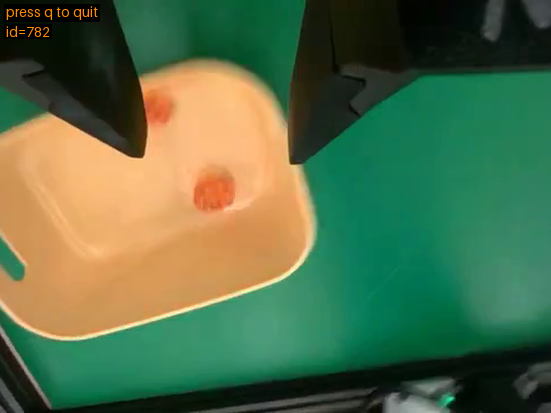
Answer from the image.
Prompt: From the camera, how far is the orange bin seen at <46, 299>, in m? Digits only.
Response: 0.200

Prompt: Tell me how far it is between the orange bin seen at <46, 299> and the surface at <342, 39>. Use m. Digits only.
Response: 0.211

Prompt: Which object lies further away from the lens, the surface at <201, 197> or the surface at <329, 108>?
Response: surface at <201, 197>

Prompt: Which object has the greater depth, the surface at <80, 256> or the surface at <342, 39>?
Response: surface at <80, 256>

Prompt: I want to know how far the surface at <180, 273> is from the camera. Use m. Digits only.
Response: 0.204

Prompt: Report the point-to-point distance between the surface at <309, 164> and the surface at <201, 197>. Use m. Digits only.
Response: 0.068

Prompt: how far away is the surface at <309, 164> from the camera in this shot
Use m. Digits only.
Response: 0.229

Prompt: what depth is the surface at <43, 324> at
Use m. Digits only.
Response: 0.192

